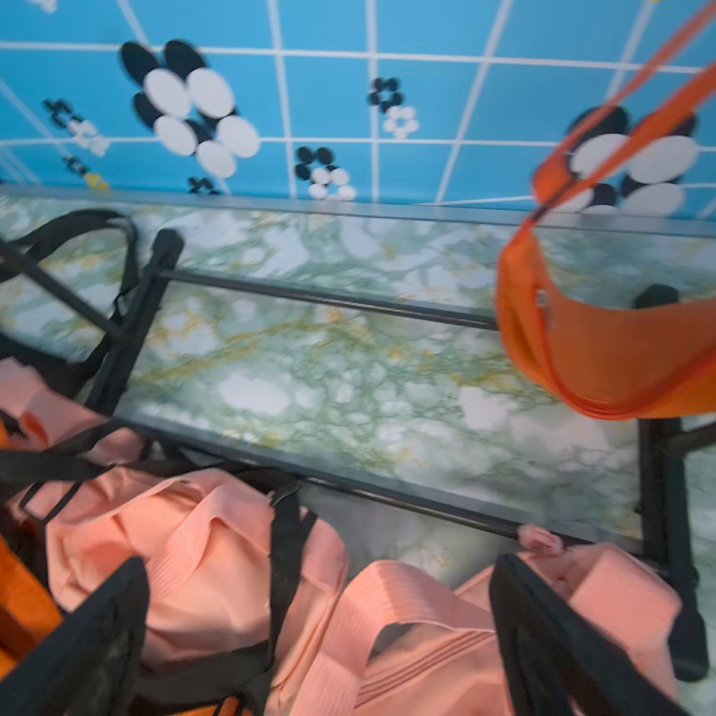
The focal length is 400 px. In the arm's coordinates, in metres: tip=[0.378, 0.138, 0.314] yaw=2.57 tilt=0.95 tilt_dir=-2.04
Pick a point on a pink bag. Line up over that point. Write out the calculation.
Pink bag: pixel (437, 672)
Going straight down, the gripper lands at: (356, 574)
Gap right in the image ≈ 0.056 m
Gap up in the image ≈ -0.056 m
Image right, in the arm's axes = (cos(yaw), sin(yaw)) = (cos(2.57), sin(2.57)) = (-0.841, 0.541)
Image up, in the arm's axes = (-sin(yaw), cos(yaw)) = (-0.541, -0.841)
Move = gap right · image right + gap up · image up = 0.056 · (-0.841, 0.541) + (-0.056) · (-0.541, -0.841) = (-0.017, 0.077) m
Goal = tip + move = (0.378, 0.138) + (-0.017, 0.077) = (0.361, 0.215) m
Length of the move = √((-0.017)² + 0.077²) = 0.079 m
Lined up before moving (within 0.02 m)? 0.079 ≥ 0.02, so no
